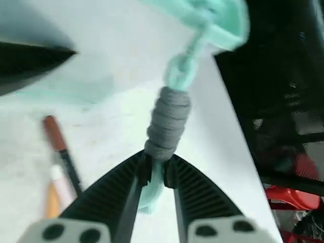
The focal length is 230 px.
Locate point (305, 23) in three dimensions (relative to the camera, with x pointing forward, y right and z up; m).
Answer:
(0.322, 0.195, 0.139)

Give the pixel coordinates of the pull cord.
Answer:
(169, 119)

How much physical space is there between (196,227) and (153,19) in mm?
354

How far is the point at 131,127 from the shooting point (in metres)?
0.305

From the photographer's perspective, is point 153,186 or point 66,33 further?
point 66,33

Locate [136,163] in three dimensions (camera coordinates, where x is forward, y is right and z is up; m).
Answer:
(0.118, -0.016, -0.022)

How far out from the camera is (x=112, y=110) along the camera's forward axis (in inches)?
11.50

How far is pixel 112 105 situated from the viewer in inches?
11.58

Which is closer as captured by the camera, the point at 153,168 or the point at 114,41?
the point at 153,168

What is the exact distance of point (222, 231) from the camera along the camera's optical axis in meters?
0.073

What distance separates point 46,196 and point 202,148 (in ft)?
0.759

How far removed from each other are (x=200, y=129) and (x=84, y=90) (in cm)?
19.4

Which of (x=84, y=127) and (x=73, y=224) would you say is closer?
(x=73, y=224)

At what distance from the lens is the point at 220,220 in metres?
0.079

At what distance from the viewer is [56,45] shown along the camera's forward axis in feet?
0.877

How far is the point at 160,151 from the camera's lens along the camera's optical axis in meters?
0.123

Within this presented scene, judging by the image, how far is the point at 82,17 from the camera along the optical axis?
293 millimetres

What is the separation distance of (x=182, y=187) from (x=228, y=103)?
35.8 centimetres
